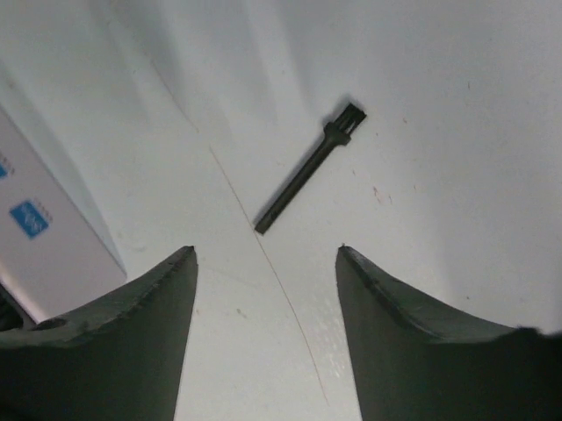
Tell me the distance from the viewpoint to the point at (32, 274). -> 15.5 centimetres
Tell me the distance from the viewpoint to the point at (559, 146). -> 18.0 centimetres
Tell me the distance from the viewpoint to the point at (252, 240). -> 20.4 centimetres
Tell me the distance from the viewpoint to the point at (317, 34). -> 16.4 centimetres
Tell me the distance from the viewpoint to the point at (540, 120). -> 17.5 centimetres
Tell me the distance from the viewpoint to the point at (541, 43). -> 16.3 centimetres
